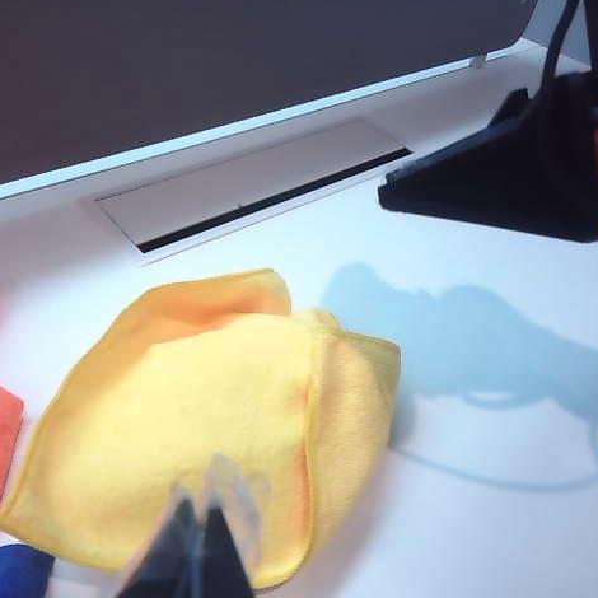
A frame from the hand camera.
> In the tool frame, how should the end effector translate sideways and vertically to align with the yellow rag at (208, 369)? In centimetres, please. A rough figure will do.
2 cm to the left / 13 cm down
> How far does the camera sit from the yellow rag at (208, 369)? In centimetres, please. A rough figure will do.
Approx. 34 cm
